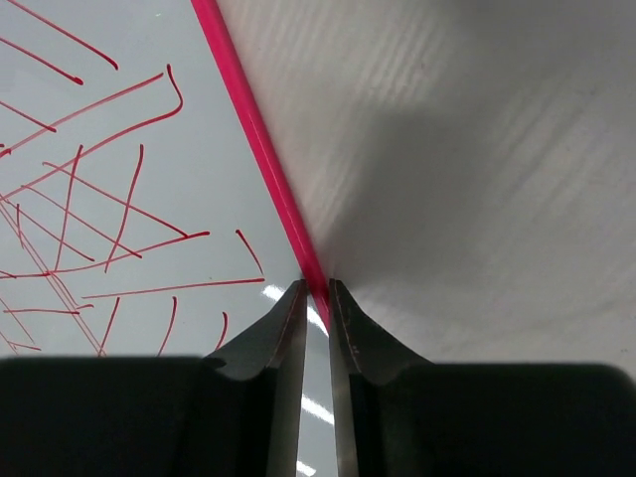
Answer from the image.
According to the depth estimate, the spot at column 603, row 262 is 122 mm from the camera.
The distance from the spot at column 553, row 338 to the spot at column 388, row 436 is 118 mm.
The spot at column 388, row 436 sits 46 mm from the camera.
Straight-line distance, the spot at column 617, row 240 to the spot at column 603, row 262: 8 mm.
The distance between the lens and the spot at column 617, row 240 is 118 mm.
